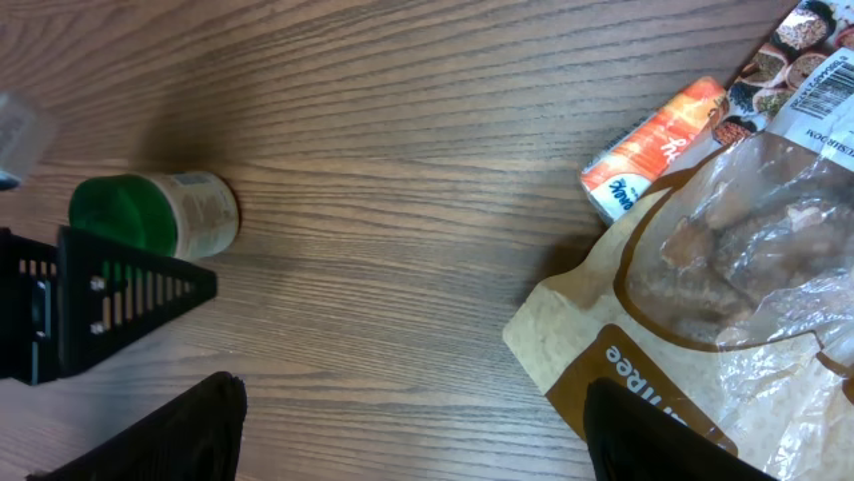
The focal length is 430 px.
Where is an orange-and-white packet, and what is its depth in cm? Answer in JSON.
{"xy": [627, 167], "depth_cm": 22.1}
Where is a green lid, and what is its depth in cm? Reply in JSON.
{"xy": [120, 209], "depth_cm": 25.4}
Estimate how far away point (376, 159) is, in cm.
29.1
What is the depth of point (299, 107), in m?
0.303
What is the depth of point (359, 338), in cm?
32.3
